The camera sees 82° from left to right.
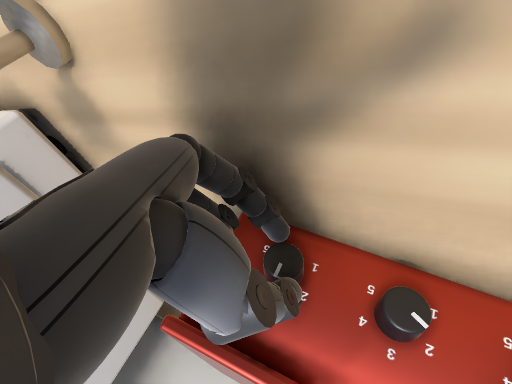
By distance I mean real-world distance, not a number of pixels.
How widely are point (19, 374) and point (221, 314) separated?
0.193 feet

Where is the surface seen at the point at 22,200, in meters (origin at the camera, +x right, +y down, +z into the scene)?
(-0.201, 0.007, 0.254)

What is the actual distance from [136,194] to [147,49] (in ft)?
0.332

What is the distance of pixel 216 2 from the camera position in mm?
114

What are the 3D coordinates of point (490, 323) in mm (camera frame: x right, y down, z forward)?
(129, 72, 162)

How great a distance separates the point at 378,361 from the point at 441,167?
0.106 meters

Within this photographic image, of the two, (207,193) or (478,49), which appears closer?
(478,49)

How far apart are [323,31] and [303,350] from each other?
0.156m

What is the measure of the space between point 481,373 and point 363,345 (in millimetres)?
57

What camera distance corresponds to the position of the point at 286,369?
158 millimetres

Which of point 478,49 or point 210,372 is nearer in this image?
point 478,49

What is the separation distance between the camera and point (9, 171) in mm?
248

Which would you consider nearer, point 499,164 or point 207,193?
point 499,164

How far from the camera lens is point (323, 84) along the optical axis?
119mm

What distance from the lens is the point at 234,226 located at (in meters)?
0.169

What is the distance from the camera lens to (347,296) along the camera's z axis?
178mm

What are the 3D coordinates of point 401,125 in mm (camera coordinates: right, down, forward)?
(58, -27, 118)

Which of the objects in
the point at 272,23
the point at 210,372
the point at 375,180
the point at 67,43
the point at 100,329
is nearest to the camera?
the point at 100,329

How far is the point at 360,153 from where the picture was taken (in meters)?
0.138

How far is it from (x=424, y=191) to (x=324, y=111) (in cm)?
6.1

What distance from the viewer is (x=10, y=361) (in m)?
0.044

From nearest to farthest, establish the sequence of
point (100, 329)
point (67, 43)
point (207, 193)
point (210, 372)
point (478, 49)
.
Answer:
point (100, 329)
point (478, 49)
point (67, 43)
point (207, 193)
point (210, 372)

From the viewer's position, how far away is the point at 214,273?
90 millimetres
